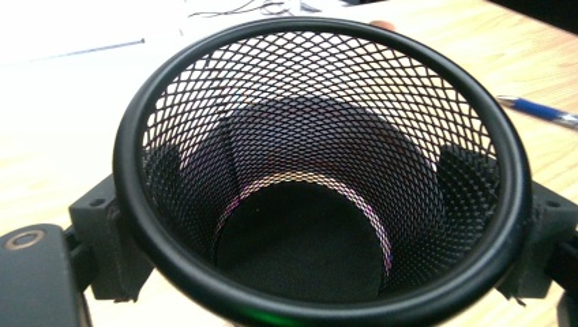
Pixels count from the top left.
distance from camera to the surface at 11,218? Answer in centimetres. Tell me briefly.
The distance from the camera to the surface at 11,218 is 20.4 centimetres.
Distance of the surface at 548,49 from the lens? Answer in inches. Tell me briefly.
In this image, the depth of the surface at 548,49 is roughly 15.8 inches.
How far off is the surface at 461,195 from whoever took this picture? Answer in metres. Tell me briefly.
Measured from the camera, the surface at 461,195 is 0.089 metres away.
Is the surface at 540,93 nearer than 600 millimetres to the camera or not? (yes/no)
Yes.
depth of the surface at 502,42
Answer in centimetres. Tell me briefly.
The range from the camera to the surface at 502,42 is 41.1 centimetres.
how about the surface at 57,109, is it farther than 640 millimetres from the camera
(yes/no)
No.
